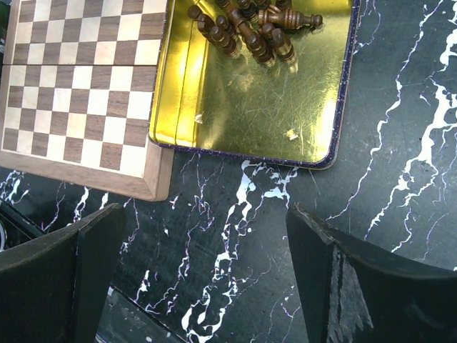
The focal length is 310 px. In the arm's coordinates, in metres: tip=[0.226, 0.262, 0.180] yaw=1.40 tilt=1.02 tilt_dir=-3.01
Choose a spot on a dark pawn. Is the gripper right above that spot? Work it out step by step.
Dark pawn: at (224, 24)
Spot straight below the gripper: (283, 204)
Offset right in the picture ≈ -0.045 m
Offset up in the picture ≈ 0.173 m
Picture right, in the arm's axes = (cos(yaw), sin(yaw)) = (cos(1.40), sin(1.40)) = (0.170, 0.985)
Picture up, in the arm's axes = (-sin(yaw), cos(yaw)) = (-0.985, 0.170)
Move = offset right * picture right + offset up * picture up = -0.045 * (0.170, 0.985) + 0.173 * (-0.985, 0.170) = (-0.178, -0.015) m
Goal = tip + move = (0.226, 0.262) + (-0.178, -0.015) = (0.048, 0.247) m
Length of the move = sqrt((-0.178)^2 + (-0.015)^2) = 0.179 m
Lined up (within 0.02 m)? 0.179 >= 0.02, so no
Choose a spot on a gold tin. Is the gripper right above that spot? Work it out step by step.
Gold tin: at (268, 111)
Spot straight below the gripper: (283, 204)
Offset right in the picture ≈ -0.010 m
Offset up in the picture ≈ 0.091 m
Picture right, in the arm's axes = (cos(yaw), sin(yaw)) = (cos(1.40), sin(1.40)) = (0.170, 0.985)
Picture up, in the arm's axes = (-sin(yaw), cos(yaw)) = (-0.985, 0.170)
Move = offset right * picture right + offset up * picture up = -0.010 * (0.170, 0.985) + 0.091 * (-0.985, 0.170) = (-0.091, 0.006) m
Goal = tip + move = (0.226, 0.262) + (-0.091, 0.006) = (0.135, 0.268) m
Length of the move = sqrt((-0.091)^2 + 0.006^2) = 0.091 m
Lined up (within 0.02 m)? 0.091 >= 0.02, so no
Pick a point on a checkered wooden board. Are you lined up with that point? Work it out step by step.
Checkered wooden board: at (75, 103)
Spot straight below the gripper: (283, 204)
Offset right in the picture ≈ -0.245 m
Offset up in the picture ≈ 0.122 m
Picture right, in the arm's axes = (cos(yaw), sin(yaw)) = (cos(1.40), sin(1.40)) = (0.170, 0.985)
Picture up, in the arm's axes = (-sin(yaw), cos(yaw)) = (-0.985, 0.170)
Move = offset right * picture right + offset up * picture up = -0.245 * (0.170, 0.985) + 0.122 * (-0.985, 0.170) = (-0.162, -0.221) m
Goal = tip + move = (0.226, 0.262) + (-0.162, -0.221) = (0.064, 0.041) m
Length of the move = sqrt((-0.162)^2 + (-0.221)^2) = 0.274 m
Lined up (within 0.02 m)? 0.274 >= 0.02, so no
